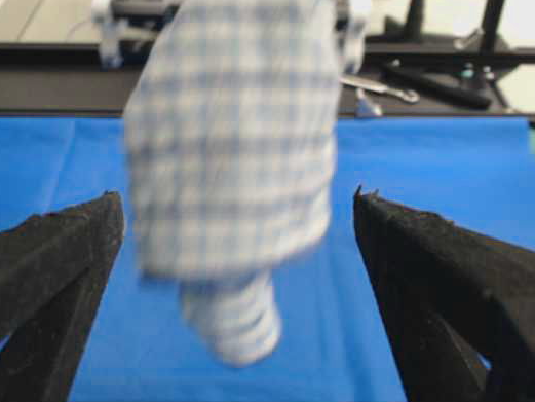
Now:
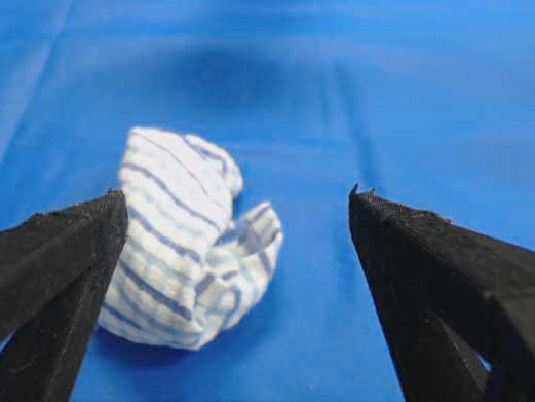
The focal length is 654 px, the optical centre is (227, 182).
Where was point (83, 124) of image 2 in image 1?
hidden
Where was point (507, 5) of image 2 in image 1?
[508, 183]
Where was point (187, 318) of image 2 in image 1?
out of view
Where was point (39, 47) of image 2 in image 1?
hidden
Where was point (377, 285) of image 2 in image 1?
on the gripper
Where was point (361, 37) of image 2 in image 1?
hidden
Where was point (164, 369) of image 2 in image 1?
out of view
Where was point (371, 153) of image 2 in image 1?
[368, 386]
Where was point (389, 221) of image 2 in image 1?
on the gripper
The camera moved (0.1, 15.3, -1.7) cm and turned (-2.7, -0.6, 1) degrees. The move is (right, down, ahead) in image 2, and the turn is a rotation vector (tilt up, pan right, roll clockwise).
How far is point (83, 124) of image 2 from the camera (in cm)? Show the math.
Same point in image 1: hidden, so can't triangulate
Depth by eye ≈ 55.8 cm
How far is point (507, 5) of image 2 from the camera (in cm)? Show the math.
Same point in image 1: (508, 183)
Lens distortion: small
Corrected for the turn = (508, 183) rotated by (2.7, 0.6, -1) degrees = (516, 147)
Parallax in y = 147 − 5 = 142 px
Pixels from centre = 147 − 182 = -35 px
Depth = (focal length × move down − pixels from centre × move ahead) ÷ parallax = (654 × 15.3 − (-35) × (-1.7)) ÷ 142 = (10006.2 − 59.5) ÷ 142 = 9946.7 ÷ 142 = 70.0 cm
